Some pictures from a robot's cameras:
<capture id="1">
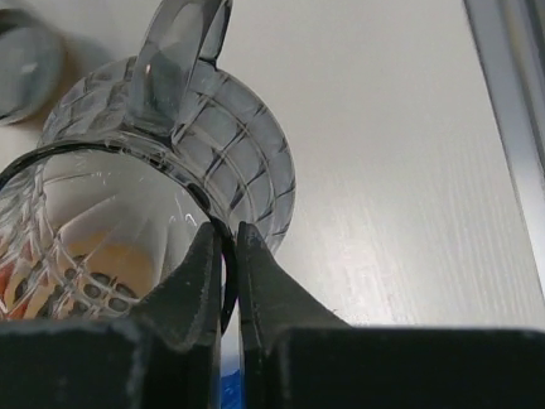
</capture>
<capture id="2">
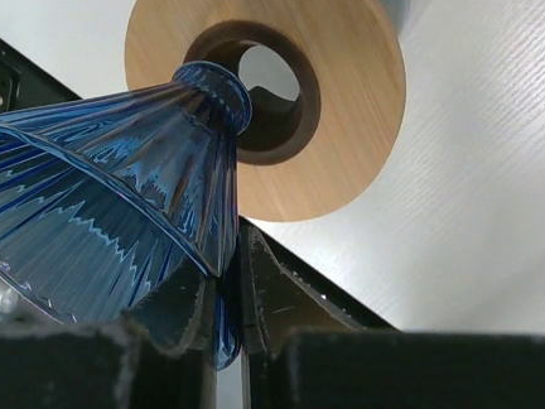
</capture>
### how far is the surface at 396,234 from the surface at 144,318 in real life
That's roughly 32.4 centimetres.

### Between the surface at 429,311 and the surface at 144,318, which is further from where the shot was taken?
The surface at 429,311 is further away.

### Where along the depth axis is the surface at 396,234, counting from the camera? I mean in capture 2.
Roughly 38.1 centimetres.

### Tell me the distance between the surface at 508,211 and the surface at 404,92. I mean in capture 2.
Straight line: 19.8 centimetres.

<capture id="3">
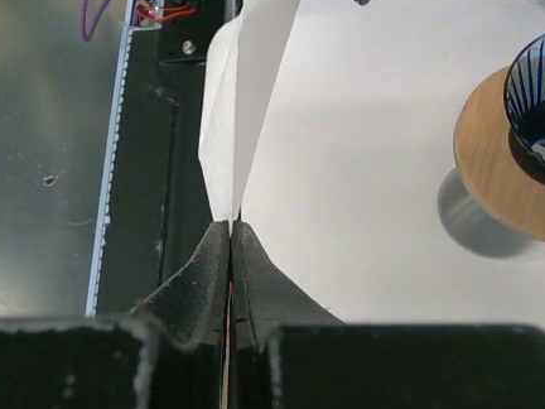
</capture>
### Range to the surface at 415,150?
I'd estimate 46.2 centimetres.

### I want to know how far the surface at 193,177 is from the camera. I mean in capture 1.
I'd say 14.0 centimetres.

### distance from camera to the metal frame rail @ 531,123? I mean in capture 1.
It's 39.4 centimetres away.

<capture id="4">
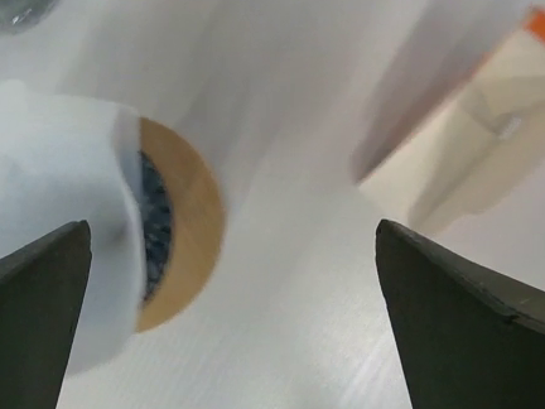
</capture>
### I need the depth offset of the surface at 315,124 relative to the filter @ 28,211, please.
I'd say 21.0 centimetres.

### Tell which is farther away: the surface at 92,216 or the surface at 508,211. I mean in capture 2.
The surface at 508,211, it's more distant.

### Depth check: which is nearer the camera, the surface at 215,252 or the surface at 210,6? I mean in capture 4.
The surface at 215,252, by the look of it.

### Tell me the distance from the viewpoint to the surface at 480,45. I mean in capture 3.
Roughly 48.5 centimetres.

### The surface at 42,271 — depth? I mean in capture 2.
Somewhere near 16.0 centimetres.

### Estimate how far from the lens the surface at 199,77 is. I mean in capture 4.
Roughly 39.7 centimetres from the viewpoint.

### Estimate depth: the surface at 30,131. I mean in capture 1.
Maybe 37.4 centimetres.

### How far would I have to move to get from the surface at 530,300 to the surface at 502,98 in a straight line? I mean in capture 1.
That's roughly 15.7 centimetres.

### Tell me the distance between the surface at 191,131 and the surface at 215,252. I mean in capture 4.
Roughly 16.6 centimetres in a straight line.

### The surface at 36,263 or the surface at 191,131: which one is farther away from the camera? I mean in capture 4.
The surface at 191,131 is more distant.

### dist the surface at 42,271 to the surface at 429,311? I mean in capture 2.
Close to 32.8 centimetres.

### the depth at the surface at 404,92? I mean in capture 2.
Its depth is about 17.6 centimetres.

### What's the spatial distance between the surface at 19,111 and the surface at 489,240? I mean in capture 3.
roughly 49.2 centimetres

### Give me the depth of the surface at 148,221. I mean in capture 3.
That's 46.9 centimetres.

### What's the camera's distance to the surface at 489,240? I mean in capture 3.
Somewhere near 43.1 centimetres.

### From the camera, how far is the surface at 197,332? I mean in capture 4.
Depth: 40.1 centimetres.

